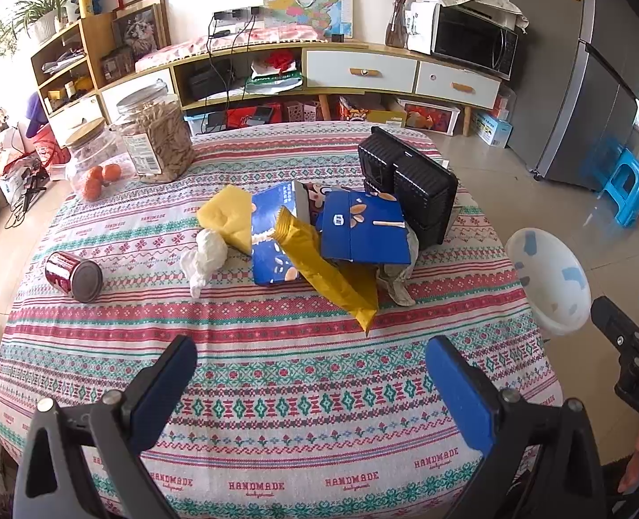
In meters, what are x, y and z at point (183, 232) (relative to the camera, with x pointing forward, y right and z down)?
(0.299, -0.163, -0.033)

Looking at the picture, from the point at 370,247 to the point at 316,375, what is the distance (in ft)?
0.37

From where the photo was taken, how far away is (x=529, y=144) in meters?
1.01

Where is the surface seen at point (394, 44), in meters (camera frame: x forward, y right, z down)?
(0.991, 0.375, -1.044)

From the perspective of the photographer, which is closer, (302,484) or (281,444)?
(302,484)

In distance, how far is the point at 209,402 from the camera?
19.0 centimetres

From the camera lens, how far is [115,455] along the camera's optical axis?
40 millimetres

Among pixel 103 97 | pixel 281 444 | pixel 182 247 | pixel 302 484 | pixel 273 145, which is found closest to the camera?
pixel 302 484

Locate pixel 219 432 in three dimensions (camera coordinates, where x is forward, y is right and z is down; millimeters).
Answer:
(173, -77, 136)

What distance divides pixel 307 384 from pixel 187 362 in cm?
12.9

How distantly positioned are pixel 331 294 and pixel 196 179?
28.4 cm

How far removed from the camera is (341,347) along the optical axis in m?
0.23

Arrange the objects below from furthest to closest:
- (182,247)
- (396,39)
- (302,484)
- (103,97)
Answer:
(396,39) > (103,97) > (182,247) > (302,484)

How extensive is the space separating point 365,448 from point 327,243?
0.540ft

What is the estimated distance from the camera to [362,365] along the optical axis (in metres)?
0.22

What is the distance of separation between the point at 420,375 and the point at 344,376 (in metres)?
0.07

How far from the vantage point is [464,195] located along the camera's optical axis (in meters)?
0.38

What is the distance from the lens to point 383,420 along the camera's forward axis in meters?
0.19

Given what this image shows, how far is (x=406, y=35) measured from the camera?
927mm

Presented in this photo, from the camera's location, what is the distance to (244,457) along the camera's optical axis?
6.33 inches

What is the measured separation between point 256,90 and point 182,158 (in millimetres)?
741

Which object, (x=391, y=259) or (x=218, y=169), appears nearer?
(x=391, y=259)
